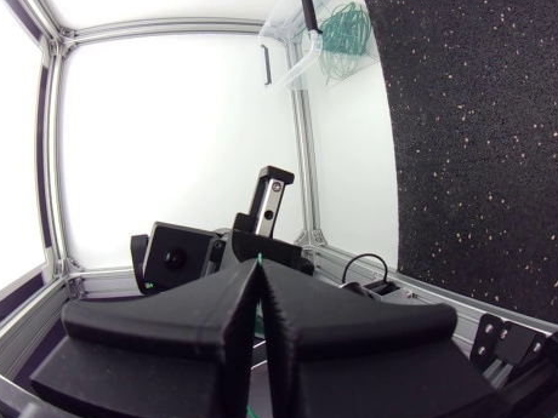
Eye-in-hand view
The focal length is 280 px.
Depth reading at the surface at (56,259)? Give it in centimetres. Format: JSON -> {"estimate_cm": 57.0}
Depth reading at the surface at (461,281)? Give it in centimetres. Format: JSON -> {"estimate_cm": 36.2}
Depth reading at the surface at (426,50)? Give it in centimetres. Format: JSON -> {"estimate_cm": 35.2}
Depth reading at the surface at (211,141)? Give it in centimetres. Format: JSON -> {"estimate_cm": 74.2}
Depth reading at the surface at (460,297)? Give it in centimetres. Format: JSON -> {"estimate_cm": 35.7}
